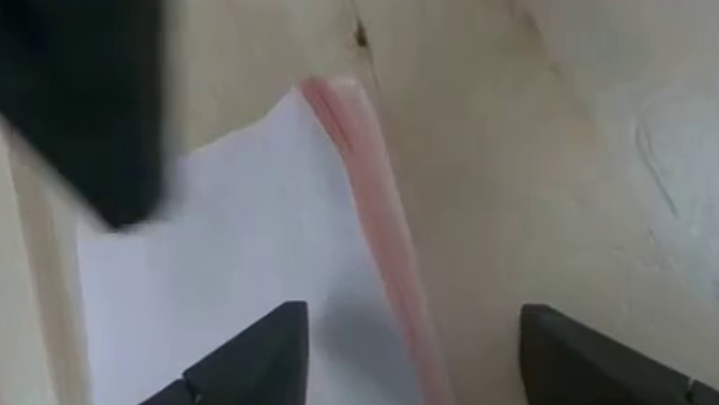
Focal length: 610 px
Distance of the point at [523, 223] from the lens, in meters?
Around 0.114 meters.
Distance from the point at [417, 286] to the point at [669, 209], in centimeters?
Estimated: 4.7 centimeters.
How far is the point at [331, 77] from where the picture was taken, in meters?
It's about 0.135 meters away.
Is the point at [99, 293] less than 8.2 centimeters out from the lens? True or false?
False
